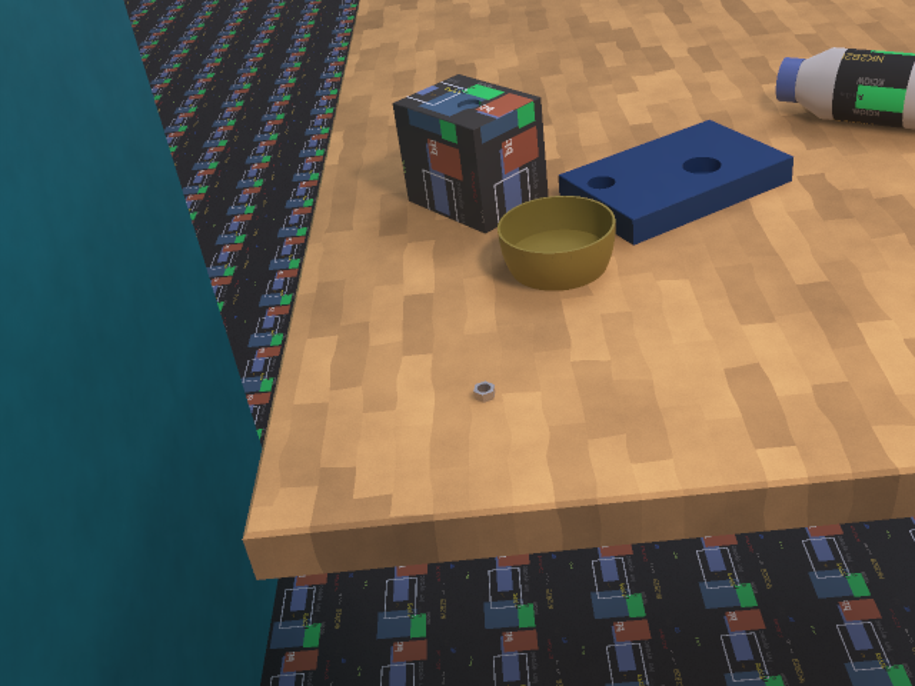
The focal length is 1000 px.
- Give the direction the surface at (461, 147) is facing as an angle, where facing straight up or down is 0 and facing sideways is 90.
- Around 90 deg
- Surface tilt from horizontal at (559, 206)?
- Around 86 deg
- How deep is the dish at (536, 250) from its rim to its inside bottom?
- Around 2.1 cm
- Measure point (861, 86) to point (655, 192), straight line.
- Around 17.2 cm
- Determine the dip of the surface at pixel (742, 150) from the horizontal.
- Around 0 deg
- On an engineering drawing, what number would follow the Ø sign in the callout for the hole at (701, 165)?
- Around 2.4 cm
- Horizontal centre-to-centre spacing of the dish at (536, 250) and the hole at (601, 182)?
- Around 7.2 cm
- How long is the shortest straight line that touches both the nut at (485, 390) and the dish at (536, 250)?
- Around 8.8 cm
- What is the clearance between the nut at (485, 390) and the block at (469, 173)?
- Around 15.7 cm
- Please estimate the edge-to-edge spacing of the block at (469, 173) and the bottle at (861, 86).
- Around 18.5 cm
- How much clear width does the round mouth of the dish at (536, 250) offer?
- Around 6.4 cm
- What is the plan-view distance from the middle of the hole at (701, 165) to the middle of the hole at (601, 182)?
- Around 6.4 cm
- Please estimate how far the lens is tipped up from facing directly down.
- Around 55 deg
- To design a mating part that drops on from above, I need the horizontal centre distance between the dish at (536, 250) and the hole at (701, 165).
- Around 12.1 cm
